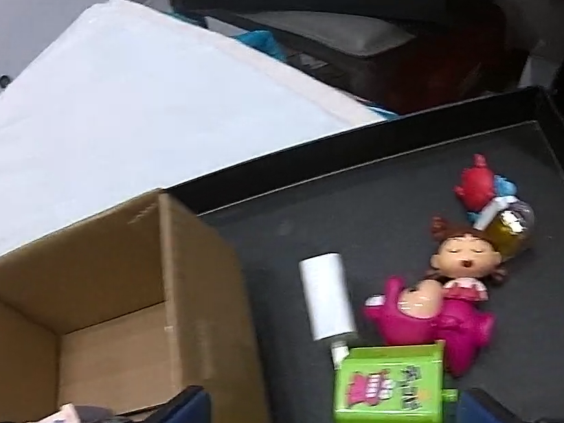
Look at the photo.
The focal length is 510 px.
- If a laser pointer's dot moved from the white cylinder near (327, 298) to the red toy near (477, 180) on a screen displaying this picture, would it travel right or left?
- Right.
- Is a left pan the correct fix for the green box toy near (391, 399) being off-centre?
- No.
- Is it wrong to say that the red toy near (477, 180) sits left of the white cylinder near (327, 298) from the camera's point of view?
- Yes.
